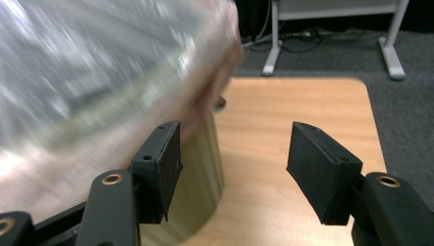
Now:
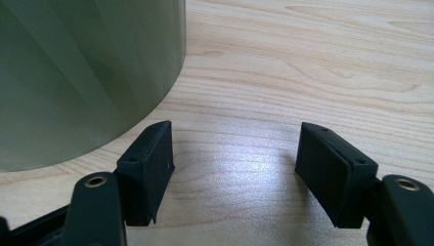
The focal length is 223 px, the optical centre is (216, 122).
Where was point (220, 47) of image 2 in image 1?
[243, 179]
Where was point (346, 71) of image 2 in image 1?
hidden
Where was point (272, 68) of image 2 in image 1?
[270, 192]
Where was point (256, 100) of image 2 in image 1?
[260, 213]
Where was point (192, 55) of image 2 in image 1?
[228, 185]
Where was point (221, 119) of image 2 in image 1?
[242, 224]
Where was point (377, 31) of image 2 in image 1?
hidden
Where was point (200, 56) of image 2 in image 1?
[232, 186]
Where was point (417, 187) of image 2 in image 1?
on the gripper
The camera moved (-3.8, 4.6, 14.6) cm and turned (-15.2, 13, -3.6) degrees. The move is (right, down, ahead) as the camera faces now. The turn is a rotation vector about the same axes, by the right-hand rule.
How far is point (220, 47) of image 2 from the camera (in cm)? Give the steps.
Same point in image 1: (243, 179)
Lens distortion: small
Without the rotation = (243, 179) rotated by (15.2, -13, 3.6) degrees = (190, 118)
Shift in y = 118 − 47 = 71 px
Pixels from centre = 118 − 122 = -4 px
Depth = (focal length × move down − pixels from centre × move ahead) / shift = (223 × 4.6 − (-4) × 14.6) / 71 = (1025.8 − (-58.4)) / 71 = 1084.2 / 71 = 15.3 cm
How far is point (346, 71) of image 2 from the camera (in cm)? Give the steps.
Same point in image 1: hidden, so can't triangulate
Depth ≈ 14.1 cm
